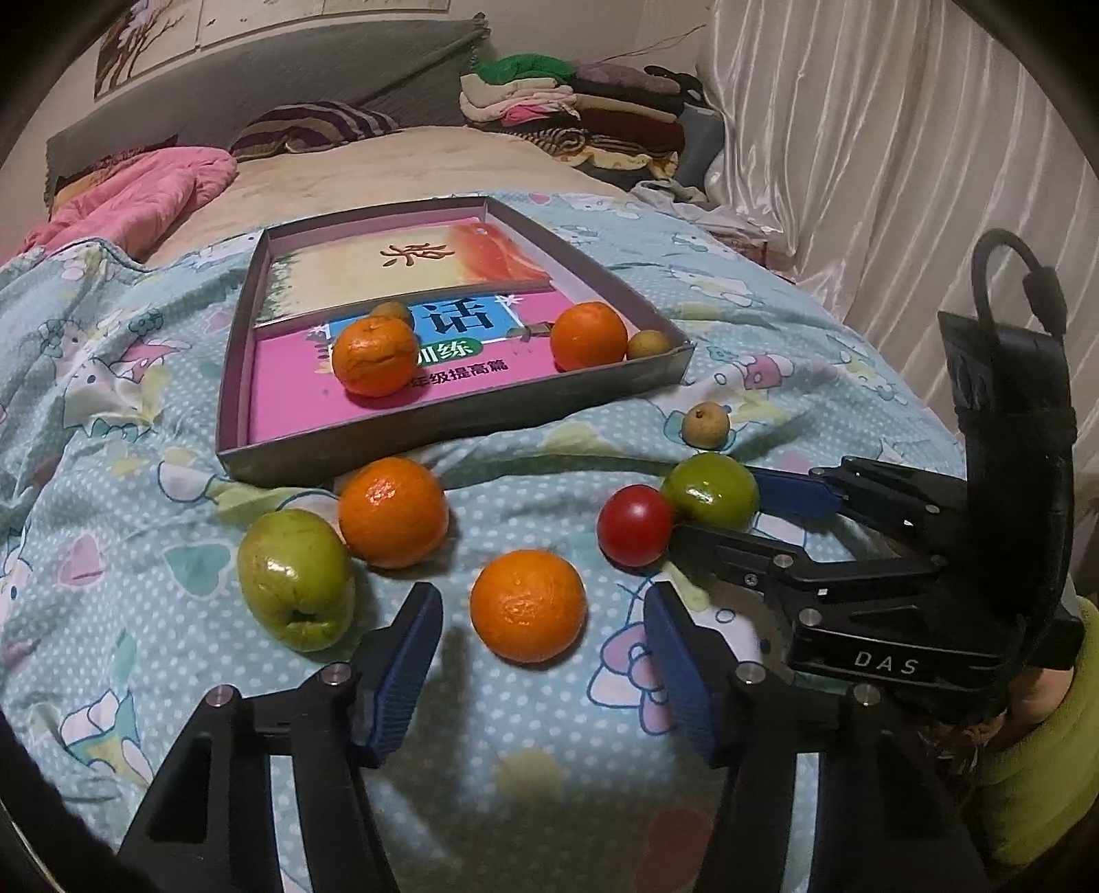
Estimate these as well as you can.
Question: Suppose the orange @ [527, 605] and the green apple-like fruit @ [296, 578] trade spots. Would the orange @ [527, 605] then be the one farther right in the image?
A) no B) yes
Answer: A) no

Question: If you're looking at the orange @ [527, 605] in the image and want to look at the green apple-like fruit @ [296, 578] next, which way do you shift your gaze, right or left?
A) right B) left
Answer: B) left

